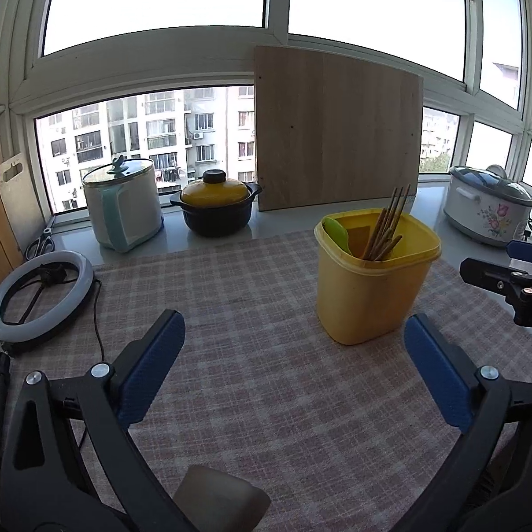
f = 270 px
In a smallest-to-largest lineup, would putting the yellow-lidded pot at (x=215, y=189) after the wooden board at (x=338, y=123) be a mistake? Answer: Yes.
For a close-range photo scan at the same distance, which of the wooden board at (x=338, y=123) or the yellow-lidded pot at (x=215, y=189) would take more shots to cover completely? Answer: The wooden board.
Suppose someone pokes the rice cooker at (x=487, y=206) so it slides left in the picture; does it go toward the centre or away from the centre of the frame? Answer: Toward the centre.
